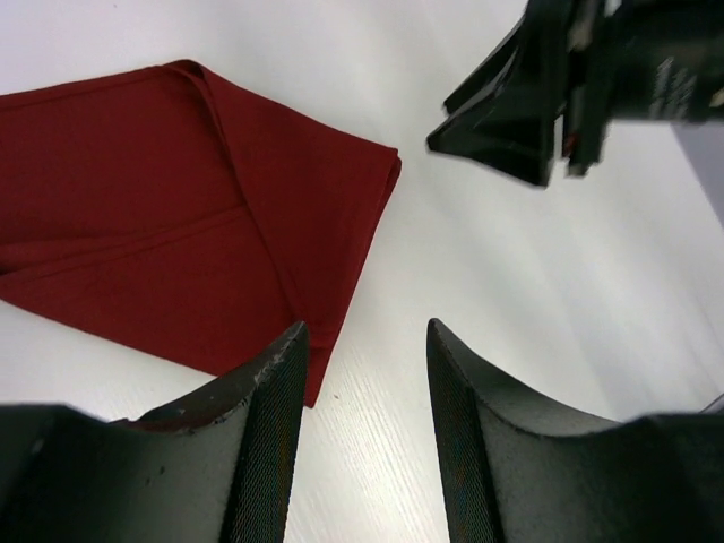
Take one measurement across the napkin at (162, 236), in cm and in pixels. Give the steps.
Actual span: about 24.1 cm
Edge pixels: (123, 344), (221, 78)
Span in the image = sqrt((221 - 123)^2 + (344 - 78)^2) = 283 px
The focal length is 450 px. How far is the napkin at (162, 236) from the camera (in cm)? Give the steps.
Distance = focal length * actual span / span in the image = 450 * 24.1 / 283 = 38.3 cm
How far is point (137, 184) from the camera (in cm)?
35.1
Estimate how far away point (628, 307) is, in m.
0.488
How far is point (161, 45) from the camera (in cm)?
38.4
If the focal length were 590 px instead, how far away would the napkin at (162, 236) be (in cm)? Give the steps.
Distance = focal length * actual span / span in the image = 590 * 24.1 / 283 = 50.2 cm
